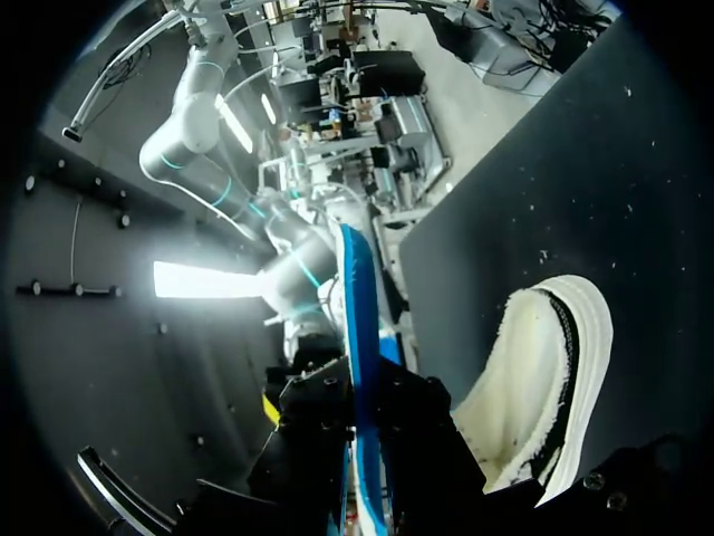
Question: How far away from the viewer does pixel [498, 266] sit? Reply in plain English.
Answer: I'd estimate 217 millimeters.

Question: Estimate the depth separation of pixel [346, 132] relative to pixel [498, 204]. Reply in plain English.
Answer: Pixel [346, 132] sits 1847 millimeters further back.

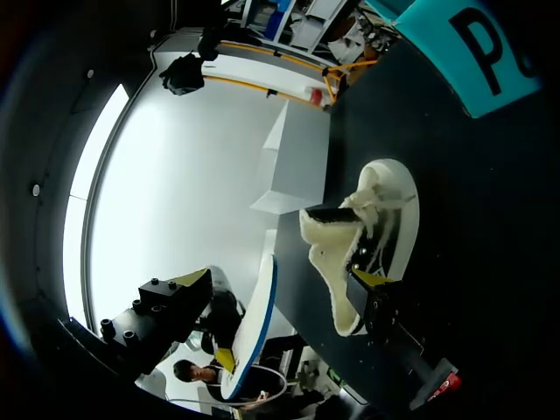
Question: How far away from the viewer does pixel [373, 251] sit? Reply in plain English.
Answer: I'd estimate 184 millimeters.

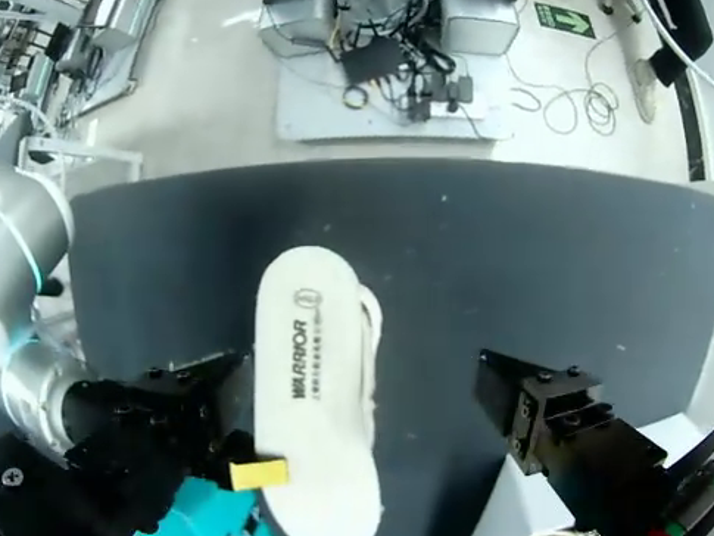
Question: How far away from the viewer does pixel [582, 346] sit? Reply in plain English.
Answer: I'd estimate 291 millimeters.

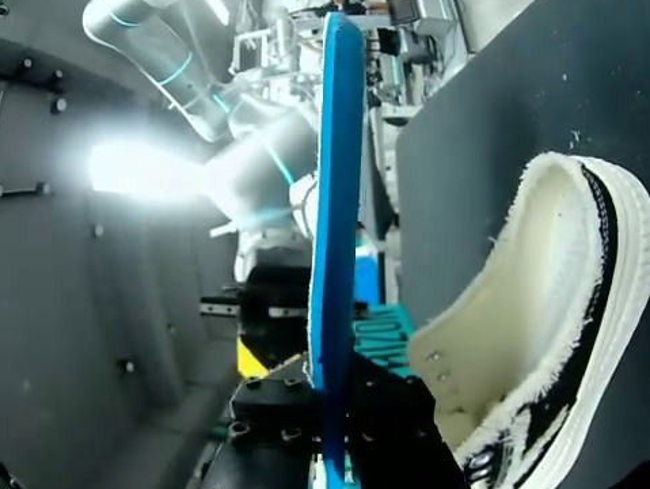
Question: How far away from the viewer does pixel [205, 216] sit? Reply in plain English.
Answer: I'd estimate 4119 millimeters.

